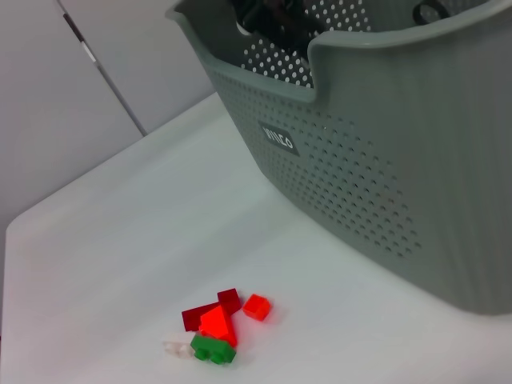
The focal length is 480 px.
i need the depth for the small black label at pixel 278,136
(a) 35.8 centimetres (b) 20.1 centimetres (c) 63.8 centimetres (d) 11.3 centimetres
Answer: (a) 35.8 centimetres
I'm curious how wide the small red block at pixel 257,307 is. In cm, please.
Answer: 1.9 centimetres
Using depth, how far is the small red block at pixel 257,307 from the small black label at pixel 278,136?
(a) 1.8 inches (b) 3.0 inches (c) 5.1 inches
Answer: (c) 5.1 inches
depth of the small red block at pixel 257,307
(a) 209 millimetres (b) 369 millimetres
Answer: (b) 369 millimetres
